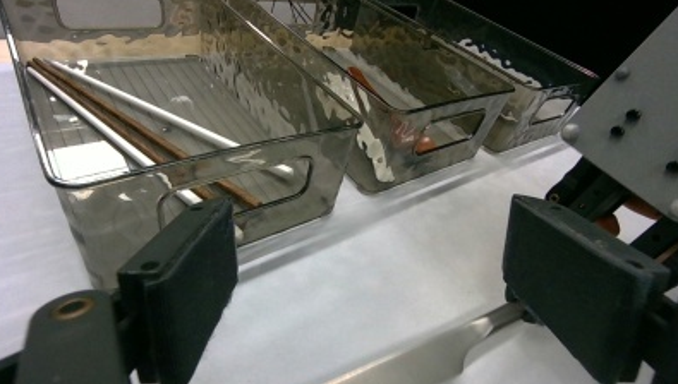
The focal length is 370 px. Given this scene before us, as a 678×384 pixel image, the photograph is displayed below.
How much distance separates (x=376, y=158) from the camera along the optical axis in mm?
271

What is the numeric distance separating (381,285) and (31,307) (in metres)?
0.180

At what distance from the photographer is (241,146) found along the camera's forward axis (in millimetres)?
174

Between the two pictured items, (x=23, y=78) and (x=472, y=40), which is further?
(x=472, y=40)

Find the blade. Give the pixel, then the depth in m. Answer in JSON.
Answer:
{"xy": [407, 366], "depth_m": 0.195}

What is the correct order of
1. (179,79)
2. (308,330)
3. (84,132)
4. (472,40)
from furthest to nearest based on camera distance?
(472,40)
(179,79)
(84,132)
(308,330)

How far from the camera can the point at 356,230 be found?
26.1 centimetres

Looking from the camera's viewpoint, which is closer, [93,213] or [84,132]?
[93,213]

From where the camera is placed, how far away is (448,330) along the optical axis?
8.55 inches

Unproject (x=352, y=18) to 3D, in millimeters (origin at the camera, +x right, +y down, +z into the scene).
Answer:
(18, -227, 482)

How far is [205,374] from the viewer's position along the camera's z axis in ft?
0.559

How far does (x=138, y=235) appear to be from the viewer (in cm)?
17.1

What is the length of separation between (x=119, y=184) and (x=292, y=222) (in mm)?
112

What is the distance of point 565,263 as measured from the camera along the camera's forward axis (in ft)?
0.254

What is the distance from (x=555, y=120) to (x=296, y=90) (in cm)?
32.0

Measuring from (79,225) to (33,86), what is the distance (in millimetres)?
221

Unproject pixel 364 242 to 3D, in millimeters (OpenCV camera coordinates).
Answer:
(18, 34, 254)

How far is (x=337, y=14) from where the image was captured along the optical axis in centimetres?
48.1
